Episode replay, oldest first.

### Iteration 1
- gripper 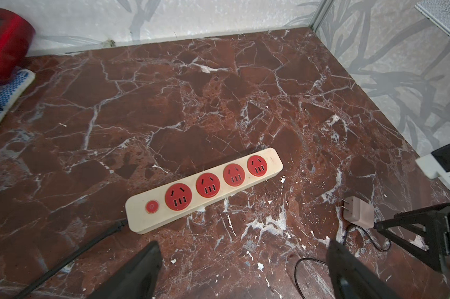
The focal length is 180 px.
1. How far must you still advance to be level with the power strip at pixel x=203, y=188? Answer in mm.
154 mm

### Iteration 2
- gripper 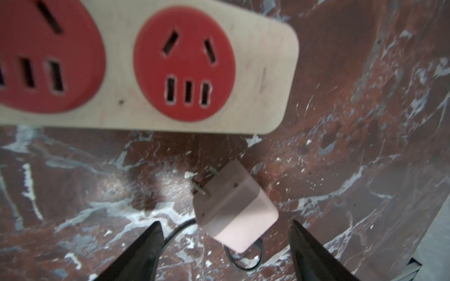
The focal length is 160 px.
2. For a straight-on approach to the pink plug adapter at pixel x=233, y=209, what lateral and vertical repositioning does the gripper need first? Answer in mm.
6 mm to the right / 11 mm up
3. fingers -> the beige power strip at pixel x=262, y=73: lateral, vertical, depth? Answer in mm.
17 mm to the right / 81 mm up / 12 mm forward

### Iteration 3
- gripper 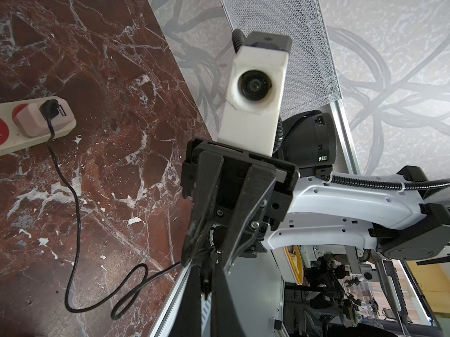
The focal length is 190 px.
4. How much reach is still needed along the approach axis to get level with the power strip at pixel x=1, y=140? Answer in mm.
135 mm
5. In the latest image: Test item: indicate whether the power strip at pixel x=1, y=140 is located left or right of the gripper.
Left

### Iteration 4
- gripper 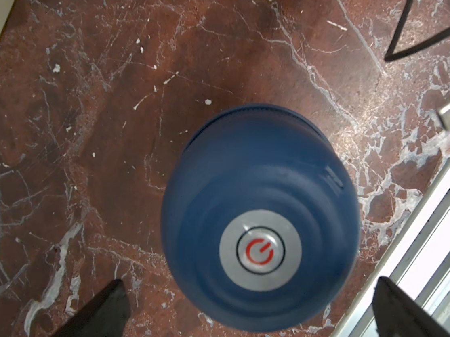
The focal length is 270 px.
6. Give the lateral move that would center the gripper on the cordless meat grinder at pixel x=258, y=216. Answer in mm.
4 mm to the right
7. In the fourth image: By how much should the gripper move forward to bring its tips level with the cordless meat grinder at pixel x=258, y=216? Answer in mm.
11 mm
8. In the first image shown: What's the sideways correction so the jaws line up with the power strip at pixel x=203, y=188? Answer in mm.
58 mm to the left
